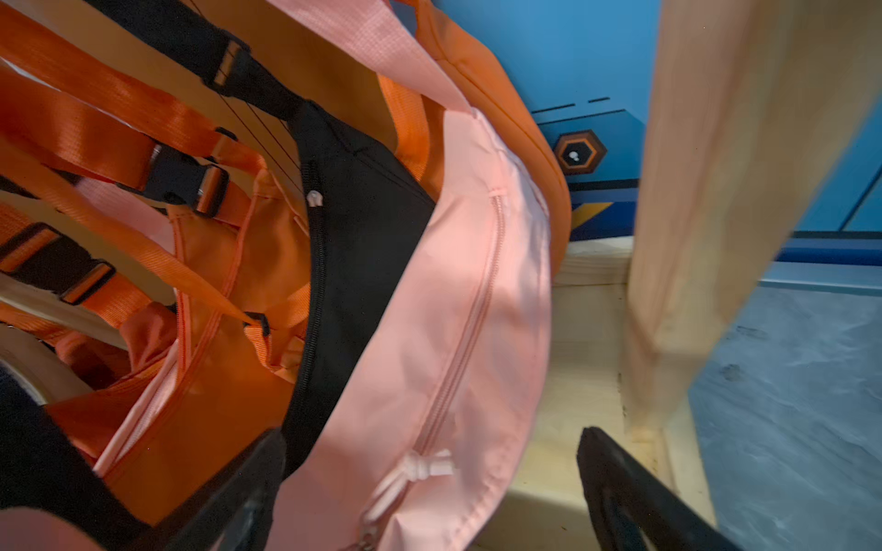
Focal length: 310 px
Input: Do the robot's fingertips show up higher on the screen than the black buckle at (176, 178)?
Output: no
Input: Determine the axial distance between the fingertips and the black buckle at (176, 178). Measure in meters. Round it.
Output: 0.18
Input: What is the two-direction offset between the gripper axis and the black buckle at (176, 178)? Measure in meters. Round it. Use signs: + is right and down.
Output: -0.20, -0.04
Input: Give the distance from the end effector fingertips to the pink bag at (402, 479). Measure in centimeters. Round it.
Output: 6
